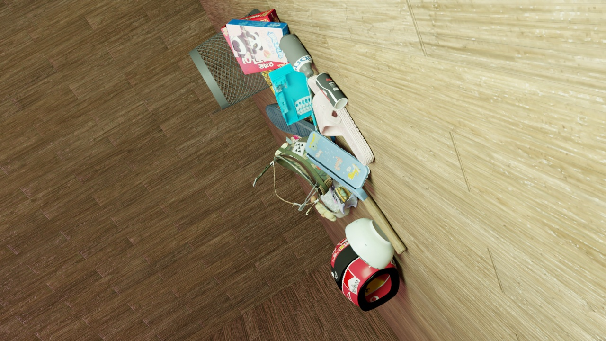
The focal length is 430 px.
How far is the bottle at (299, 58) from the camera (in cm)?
96.3
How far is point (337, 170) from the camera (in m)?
1.08
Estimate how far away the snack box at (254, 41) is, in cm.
109.2
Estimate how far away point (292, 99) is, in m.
1.06
